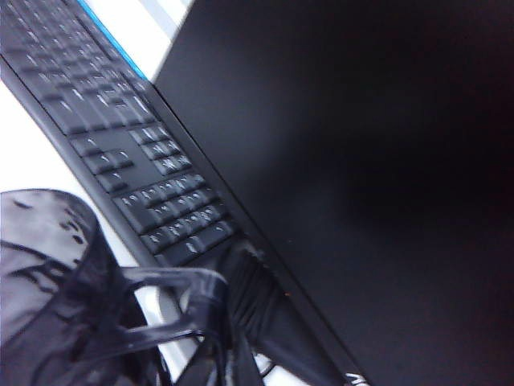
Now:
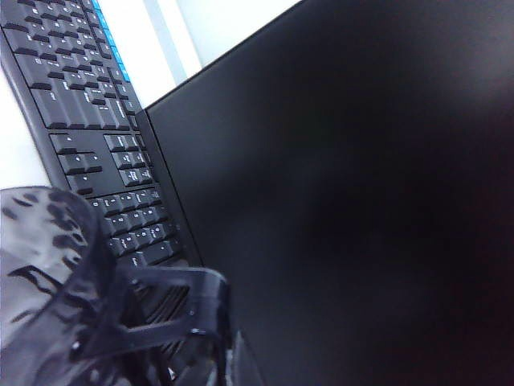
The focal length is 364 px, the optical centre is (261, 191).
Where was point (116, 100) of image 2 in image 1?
[134, 95]
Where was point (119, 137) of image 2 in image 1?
[145, 130]
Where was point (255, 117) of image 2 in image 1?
[256, 27]
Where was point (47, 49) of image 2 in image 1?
[50, 64]
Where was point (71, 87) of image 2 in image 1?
[82, 93]
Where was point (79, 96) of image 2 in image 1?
[93, 100]
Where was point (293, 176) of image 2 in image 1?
[321, 76]
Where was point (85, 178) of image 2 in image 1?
[116, 174]
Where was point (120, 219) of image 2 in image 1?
[164, 207]
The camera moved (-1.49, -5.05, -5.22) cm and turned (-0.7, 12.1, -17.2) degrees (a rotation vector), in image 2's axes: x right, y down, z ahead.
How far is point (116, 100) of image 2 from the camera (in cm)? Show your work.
Same point in image 1: (134, 95)
Lens distortion: small
With the camera's turn undone = (134, 95) rotated by (0.7, -12.1, 17.2) degrees = (80, 32)
Disparity in y = 32 - 100 = -68 px
Pixels from centre = 32 - 191 = -159 px
Depth = (focal length × move down - pixels from centre × move ahead) / disparity = (364 × (-5.05) - (-159) × (-5.22)) / (-68) = (-1838.2 - 829.98) / (-68) = -2668.18 / (-68) = 39.2 cm
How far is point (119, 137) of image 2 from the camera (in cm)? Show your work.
Same point in image 1: (145, 130)
Lens distortion: small
With the camera's turn undone = (145, 130) rotated by (0.7, -12.1, 17.2) degrees = (81, 73)
Disparity in y = 73 - 137 = -64 px
Pixels from centre = 73 - 191 = -118 px
Depth = (focal length × move down - pixels from centre × move ahead) / disparity = (364 × (-5.05) - (-118) × (-5.22)) / (-64) = (-1838.2 - 615.96) / (-64) = -2454.16 / (-64) = 38.3 cm
